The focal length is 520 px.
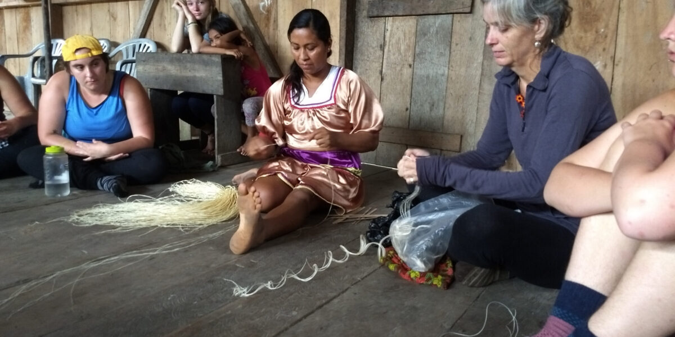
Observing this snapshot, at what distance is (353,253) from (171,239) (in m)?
0.72

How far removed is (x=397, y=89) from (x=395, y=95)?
0.15 ft

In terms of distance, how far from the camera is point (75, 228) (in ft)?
6.93

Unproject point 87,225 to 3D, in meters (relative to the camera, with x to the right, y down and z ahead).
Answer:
(-1.04, 0.24, 2.15)

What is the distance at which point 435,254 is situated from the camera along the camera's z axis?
1.65 meters

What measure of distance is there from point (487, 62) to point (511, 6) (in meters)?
1.64

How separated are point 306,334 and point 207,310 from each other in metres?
0.31

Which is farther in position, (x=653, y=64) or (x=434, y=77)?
(x=434, y=77)

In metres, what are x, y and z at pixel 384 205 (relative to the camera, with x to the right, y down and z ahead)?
(0.23, 0.19, 2.57)

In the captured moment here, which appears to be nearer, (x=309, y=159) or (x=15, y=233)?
(x=15, y=233)

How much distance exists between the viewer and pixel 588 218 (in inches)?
44.1

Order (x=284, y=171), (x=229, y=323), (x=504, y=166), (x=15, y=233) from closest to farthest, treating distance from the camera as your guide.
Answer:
(x=229, y=323), (x=15, y=233), (x=284, y=171), (x=504, y=166)

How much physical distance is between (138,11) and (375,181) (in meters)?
3.31

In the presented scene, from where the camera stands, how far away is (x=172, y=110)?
3840 mm

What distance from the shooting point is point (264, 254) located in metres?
1.88

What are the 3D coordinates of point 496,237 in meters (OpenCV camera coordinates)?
(0.44, 0.19, 1.45)

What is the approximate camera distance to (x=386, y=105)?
11.6ft

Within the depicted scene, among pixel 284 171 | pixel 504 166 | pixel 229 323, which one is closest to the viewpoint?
pixel 229 323

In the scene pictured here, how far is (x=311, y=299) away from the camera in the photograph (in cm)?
153

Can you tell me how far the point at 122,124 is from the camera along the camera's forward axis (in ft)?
9.45

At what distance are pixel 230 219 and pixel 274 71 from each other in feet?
6.98

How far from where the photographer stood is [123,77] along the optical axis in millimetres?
2889

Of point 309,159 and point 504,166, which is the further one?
point 504,166
